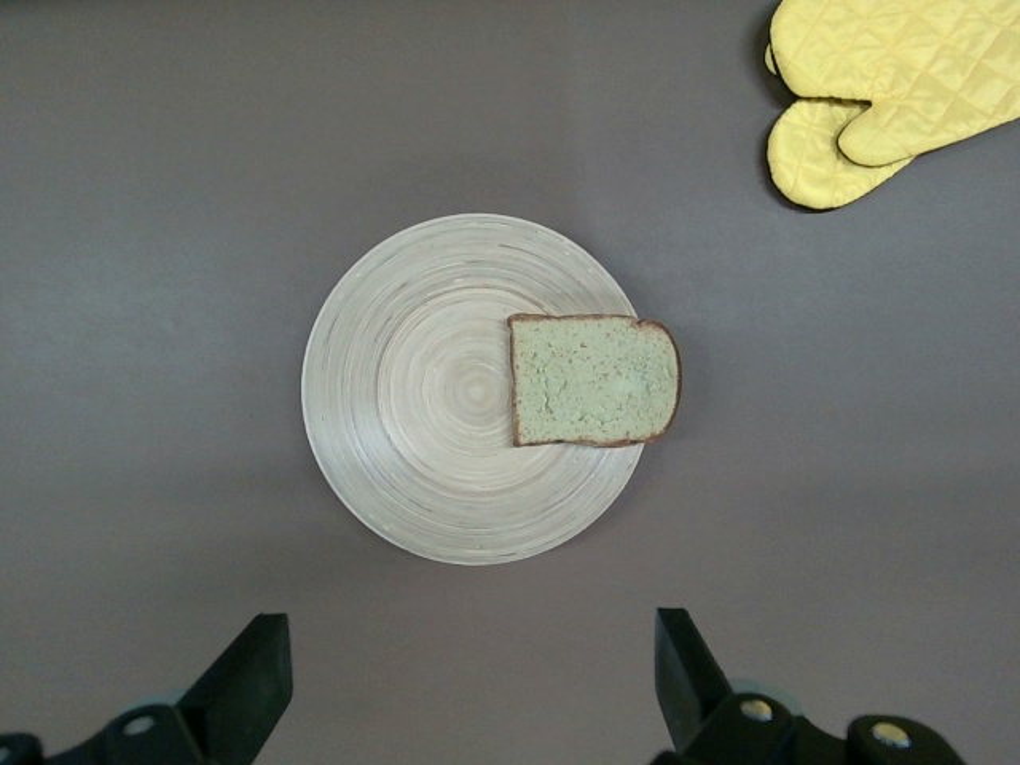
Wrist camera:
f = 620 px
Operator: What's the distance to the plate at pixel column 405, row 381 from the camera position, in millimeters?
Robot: I'd estimate 560 mm.
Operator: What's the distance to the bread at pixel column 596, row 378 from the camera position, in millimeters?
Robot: I'd estimate 517 mm.
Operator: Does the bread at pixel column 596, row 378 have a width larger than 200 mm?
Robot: no
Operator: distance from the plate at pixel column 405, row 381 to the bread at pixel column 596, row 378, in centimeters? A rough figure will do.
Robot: About 17 cm.
